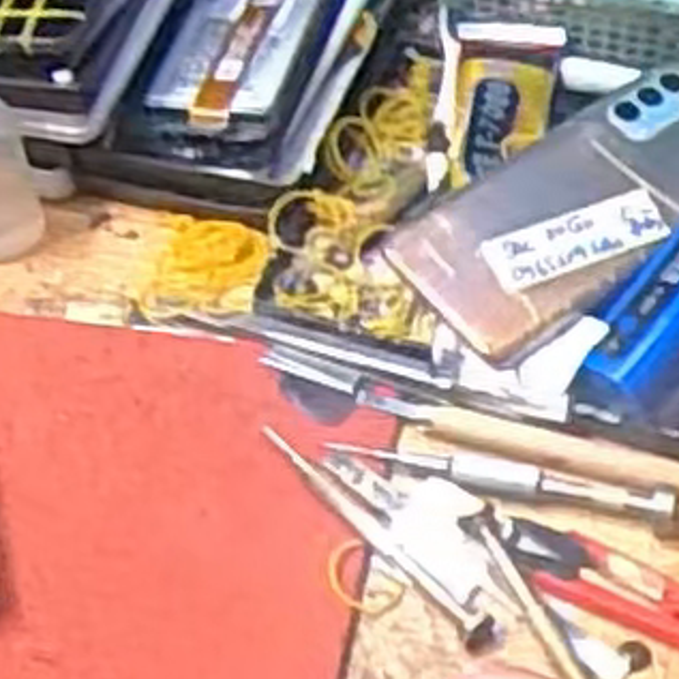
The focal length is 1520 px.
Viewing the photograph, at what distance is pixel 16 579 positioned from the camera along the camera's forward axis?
519mm

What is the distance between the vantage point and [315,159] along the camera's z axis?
2.027ft

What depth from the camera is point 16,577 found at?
0.52 meters

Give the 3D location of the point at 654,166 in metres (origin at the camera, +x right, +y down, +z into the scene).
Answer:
(0.123, -0.068, 0.591)

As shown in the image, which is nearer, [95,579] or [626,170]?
[95,579]

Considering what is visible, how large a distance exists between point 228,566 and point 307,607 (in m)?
0.03

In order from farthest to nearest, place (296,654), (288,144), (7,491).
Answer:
(288,144), (7,491), (296,654)

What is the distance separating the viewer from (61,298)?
60.8 cm

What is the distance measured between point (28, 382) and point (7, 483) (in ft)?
0.15

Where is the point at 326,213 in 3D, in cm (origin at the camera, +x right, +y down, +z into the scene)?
(-0.5, -5.1, 61.2)

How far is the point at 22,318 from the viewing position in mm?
599

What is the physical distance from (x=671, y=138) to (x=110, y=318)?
23.1 centimetres

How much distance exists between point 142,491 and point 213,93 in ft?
0.59

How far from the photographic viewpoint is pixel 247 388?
56.7 cm

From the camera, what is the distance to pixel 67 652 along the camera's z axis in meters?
0.50

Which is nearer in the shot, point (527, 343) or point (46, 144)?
point (527, 343)

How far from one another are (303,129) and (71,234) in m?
0.10

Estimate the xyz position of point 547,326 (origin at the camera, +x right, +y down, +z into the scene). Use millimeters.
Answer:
(75, -5, 550)

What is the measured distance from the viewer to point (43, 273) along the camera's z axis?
0.62 meters

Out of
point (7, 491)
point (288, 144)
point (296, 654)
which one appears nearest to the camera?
point (296, 654)

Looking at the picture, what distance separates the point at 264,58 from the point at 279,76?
11mm

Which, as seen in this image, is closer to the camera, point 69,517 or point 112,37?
point 69,517

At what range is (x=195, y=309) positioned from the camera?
59.7 centimetres
